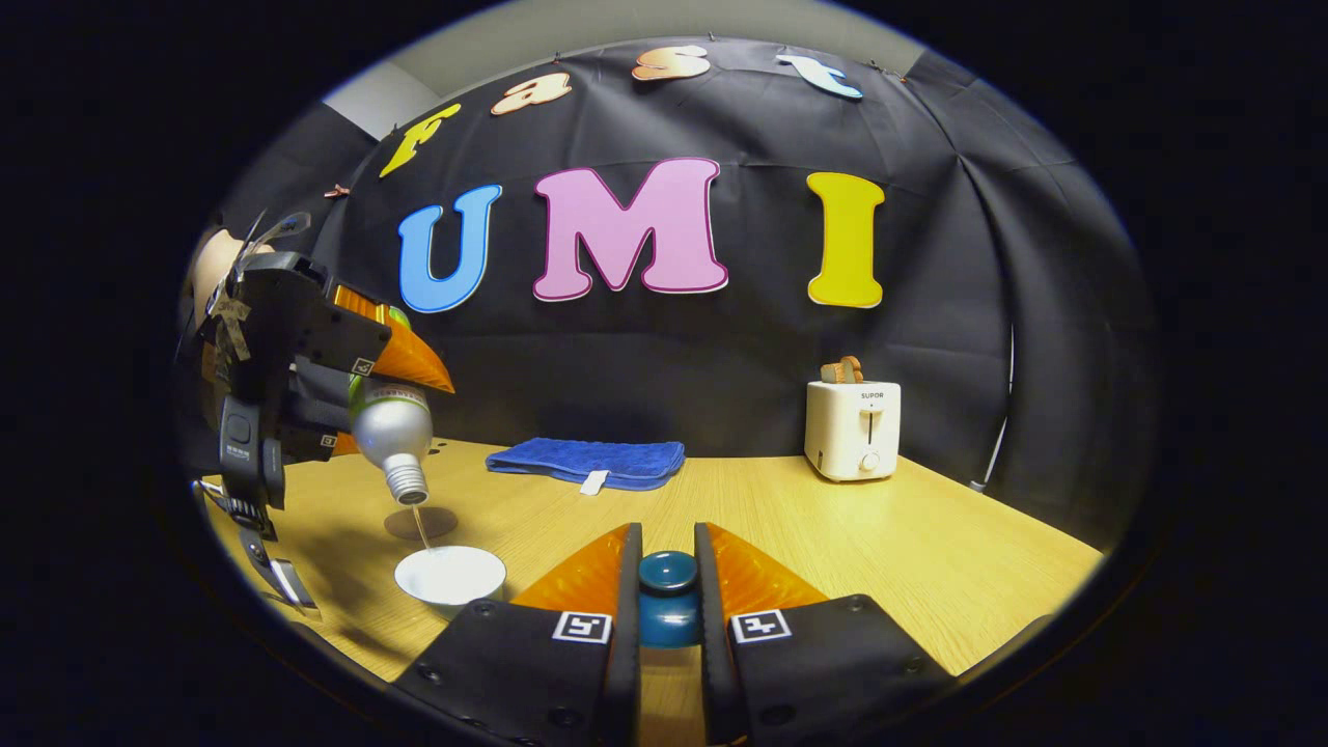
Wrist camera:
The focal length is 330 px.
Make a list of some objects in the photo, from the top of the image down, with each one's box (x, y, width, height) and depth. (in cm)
1. pink letter M: [533, 158, 195, 144], 55.0 cm
2. yellow letter I: [807, 172, 77, 136], 54.6 cm
3. blue letter U: [398, 185, 103, 128], 62.2 cm
4. white toaster: [804, 382, 97, 99], 43.2 cm
5. blue towel: [486, 438, 199, 53], 55.0 cm

